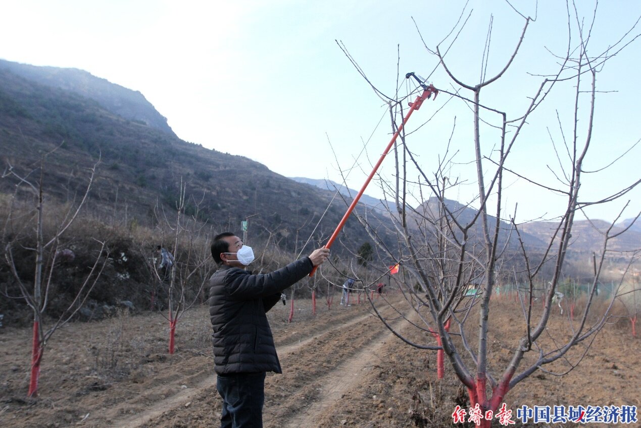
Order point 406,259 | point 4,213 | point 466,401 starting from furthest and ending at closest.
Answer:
point 4,213
point 466,401
point 406,259

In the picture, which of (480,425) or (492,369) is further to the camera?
(492,369)

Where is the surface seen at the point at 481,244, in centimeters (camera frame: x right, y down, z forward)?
(152, 28, 381)

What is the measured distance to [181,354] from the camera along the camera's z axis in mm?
7457

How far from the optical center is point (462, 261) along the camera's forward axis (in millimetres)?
2312

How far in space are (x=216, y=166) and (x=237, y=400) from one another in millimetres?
54295

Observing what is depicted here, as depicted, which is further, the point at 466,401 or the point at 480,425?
the point at 466,401

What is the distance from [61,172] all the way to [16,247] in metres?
19.5

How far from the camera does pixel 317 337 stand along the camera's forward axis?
9.87 m

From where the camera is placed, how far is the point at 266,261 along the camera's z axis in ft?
62.6

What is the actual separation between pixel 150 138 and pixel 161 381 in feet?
175

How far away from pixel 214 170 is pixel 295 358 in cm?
4722

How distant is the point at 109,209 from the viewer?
24141 millimetres

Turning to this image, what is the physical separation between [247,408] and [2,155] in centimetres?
2987

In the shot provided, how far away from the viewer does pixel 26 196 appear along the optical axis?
19.6 m

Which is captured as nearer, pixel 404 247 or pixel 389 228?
pixel 389 228

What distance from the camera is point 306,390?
5.70 meters

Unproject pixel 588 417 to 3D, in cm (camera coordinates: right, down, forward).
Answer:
(224, 169, 337)

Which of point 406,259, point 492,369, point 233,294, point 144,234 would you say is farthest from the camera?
point 144,234

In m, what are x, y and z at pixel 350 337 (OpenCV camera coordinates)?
(0.74, 3.05, 10.00)

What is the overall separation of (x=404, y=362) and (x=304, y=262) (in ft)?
18.5

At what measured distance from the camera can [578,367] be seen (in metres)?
9.47

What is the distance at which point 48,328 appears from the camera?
9125 millimetres
